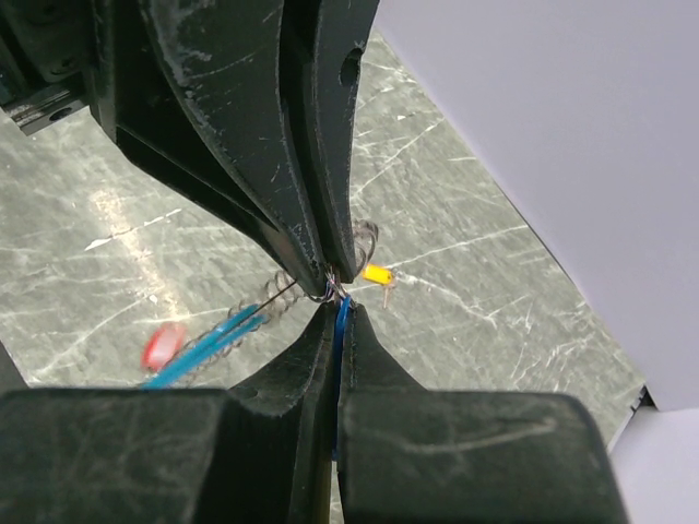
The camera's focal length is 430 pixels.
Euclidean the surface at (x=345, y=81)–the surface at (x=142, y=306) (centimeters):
44.2
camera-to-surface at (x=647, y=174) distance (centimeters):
58.3
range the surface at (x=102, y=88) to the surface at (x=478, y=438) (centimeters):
11.0
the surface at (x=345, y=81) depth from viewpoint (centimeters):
9.7
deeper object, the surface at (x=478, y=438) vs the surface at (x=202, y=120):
surface at (x=202, y=120)
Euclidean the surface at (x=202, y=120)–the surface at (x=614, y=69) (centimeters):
64.8
